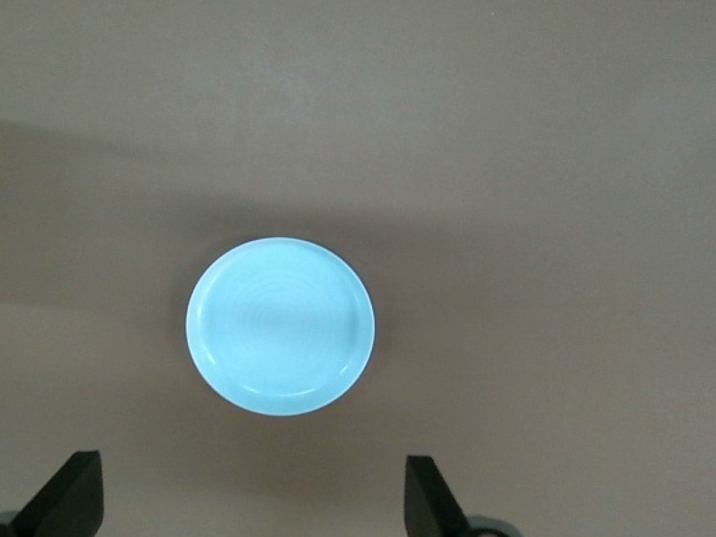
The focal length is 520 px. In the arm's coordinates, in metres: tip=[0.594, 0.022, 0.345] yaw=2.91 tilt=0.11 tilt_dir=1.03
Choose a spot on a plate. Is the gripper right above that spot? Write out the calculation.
Plate: pixel (279, 317)
Going straight down, the gripper lands at: (289, 264)
Gap right in the image ≈ -0.011 m
Gap up in the image ≈ -0.054 m
Image right, in the arm's axes = (cos(yaw), sin(yaw)) = (cos(2.91), sin(2.91)) = (-0.973, 0.230)
Image up, in the arm's axes = (-sin(yaw), cos(yaw)) = (-0.230, -0.973)
Move = gap right × image right + gap up × image up = -0.011 × (-0.973, 0.230) + (-0.054) × (-0.230, -0.973) = (0.023, 0.050) m
Target = tip + move = (0.594, 0.022) + (0.023, 0.050) = (0.617, 0.072) m
Length of the move = √(0.023² + 0.050²) = 0.055 m
Lined up (within 0.02 m)? 0.055 ≥ 0.02, so no
